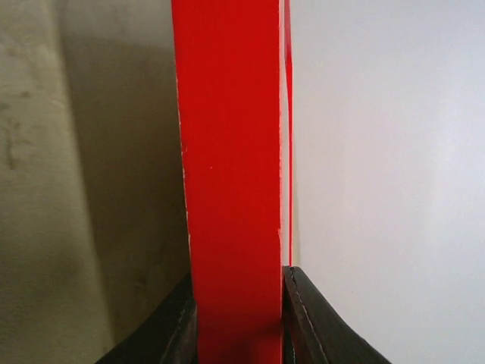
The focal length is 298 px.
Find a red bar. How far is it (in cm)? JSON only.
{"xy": [239, 277], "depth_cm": 6.9}
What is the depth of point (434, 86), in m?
0.520
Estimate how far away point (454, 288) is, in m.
0.566
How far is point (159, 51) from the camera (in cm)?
18.2
